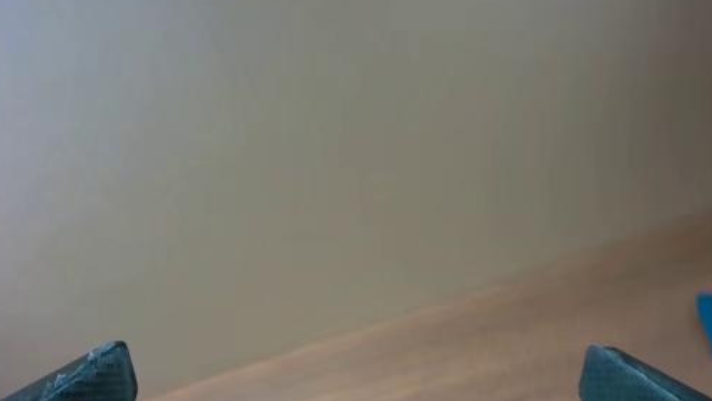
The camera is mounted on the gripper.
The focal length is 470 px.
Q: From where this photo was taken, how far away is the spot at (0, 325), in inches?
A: It's about 30.7 in away.
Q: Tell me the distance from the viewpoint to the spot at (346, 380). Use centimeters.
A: I'd estimate 57.7 cm.
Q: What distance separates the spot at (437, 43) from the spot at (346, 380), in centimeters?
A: Roughly 42.1 cm in a straight line.
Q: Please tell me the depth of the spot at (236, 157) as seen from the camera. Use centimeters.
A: Roughly 62.5 cm.
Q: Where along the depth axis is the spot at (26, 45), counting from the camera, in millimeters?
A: Roughly 612 mm from the viewpoint.
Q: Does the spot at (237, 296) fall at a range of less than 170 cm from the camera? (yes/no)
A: yes
